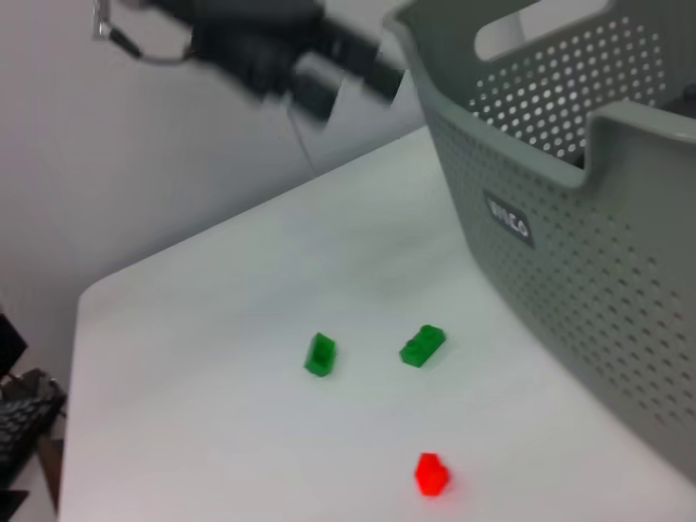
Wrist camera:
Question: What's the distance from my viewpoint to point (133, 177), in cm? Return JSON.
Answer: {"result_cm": 76.6}

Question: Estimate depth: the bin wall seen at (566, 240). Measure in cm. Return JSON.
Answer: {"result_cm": 30.1}

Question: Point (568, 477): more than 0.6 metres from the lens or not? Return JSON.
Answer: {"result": false}

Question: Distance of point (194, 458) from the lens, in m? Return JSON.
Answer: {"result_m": 0.457}

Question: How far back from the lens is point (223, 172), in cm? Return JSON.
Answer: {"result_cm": 79.5}

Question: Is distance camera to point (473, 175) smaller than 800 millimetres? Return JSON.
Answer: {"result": true}

